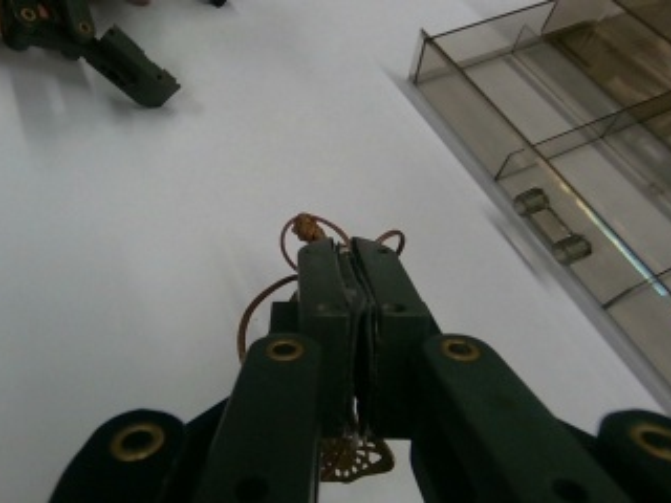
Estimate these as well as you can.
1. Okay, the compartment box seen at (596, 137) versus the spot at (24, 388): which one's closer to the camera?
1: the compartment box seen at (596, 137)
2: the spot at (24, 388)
2
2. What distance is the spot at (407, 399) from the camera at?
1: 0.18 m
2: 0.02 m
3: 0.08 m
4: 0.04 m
3
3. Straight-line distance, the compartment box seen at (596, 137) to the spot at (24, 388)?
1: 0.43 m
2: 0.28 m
2
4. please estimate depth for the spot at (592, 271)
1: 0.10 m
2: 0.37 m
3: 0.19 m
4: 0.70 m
3
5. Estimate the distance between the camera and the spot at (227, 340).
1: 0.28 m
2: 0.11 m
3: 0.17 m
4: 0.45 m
3
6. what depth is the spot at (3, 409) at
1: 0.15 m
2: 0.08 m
1
